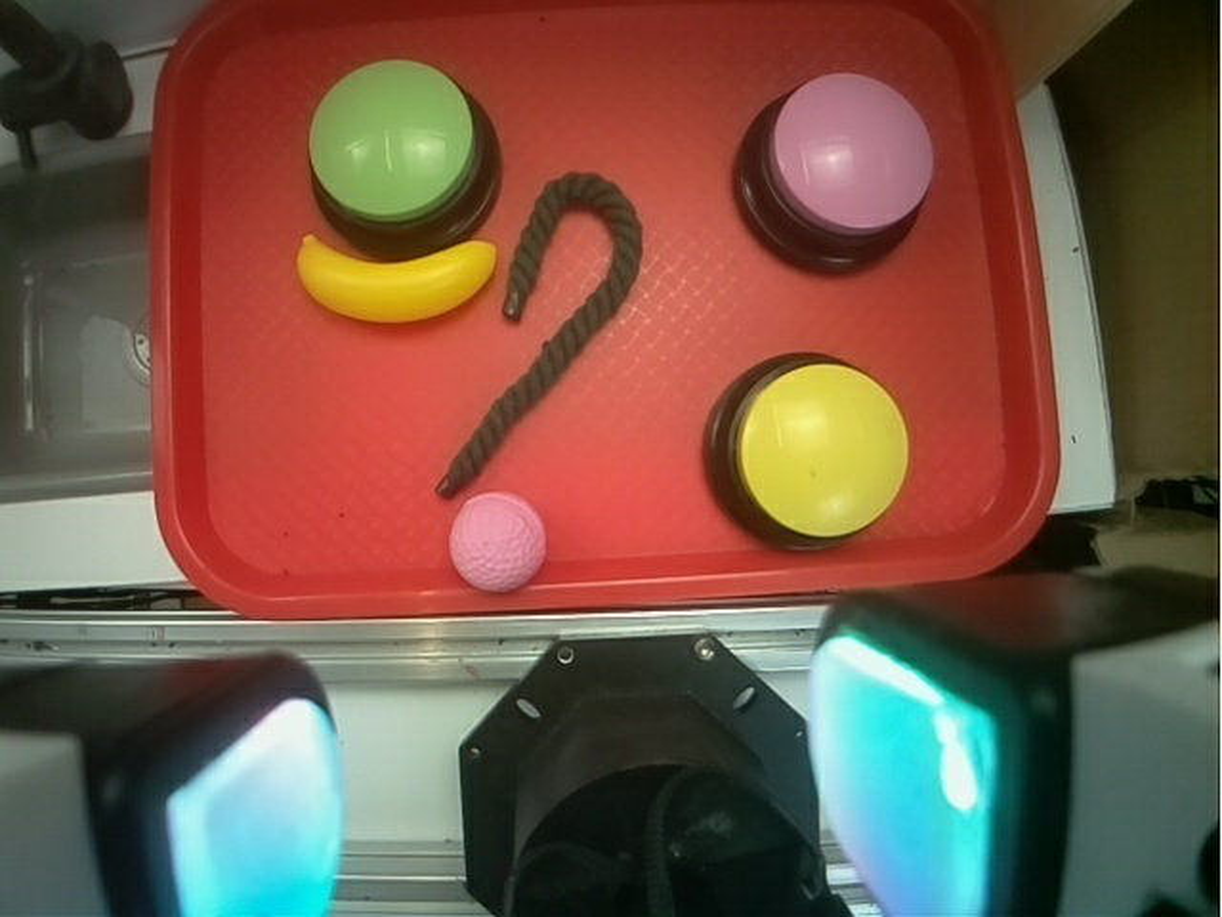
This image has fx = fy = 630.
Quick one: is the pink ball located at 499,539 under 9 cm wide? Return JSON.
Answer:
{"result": true}
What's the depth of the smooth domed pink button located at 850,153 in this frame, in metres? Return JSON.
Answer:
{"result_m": 0.267}
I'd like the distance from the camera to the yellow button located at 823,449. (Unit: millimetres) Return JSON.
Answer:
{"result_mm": 259}
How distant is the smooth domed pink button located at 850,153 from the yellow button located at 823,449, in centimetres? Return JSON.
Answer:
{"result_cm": 13.1}
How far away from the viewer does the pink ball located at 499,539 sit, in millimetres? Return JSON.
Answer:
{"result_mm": 257}
